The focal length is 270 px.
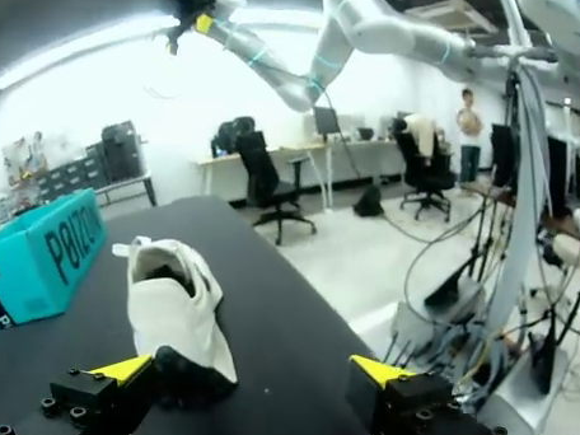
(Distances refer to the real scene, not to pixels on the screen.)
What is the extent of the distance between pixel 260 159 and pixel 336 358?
2118 millimetres

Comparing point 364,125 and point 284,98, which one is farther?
point 364,125

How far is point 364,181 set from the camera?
4.108 m

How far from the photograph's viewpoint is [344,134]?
367.2 cm

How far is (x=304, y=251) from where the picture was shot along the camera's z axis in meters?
2.209

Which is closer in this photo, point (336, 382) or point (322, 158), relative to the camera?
point (336, 382)

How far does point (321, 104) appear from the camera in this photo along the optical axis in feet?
11.639

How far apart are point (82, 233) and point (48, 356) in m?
0.341

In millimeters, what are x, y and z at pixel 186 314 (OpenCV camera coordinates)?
(-77, 72, 180)

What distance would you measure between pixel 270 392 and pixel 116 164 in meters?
2.847

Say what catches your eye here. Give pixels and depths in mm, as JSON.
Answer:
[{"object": "sneaker", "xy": [174, 312], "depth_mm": 172}]

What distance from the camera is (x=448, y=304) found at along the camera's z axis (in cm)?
89.2

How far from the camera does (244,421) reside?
17.1cm

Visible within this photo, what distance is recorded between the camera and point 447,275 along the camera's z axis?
1.711 meters

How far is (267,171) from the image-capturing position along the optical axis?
89.59 inches

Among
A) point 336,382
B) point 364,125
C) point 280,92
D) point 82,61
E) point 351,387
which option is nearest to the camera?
point 351,387

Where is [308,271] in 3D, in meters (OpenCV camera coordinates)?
(0.136, 0.385, 1.904)

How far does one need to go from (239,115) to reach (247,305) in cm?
319.6
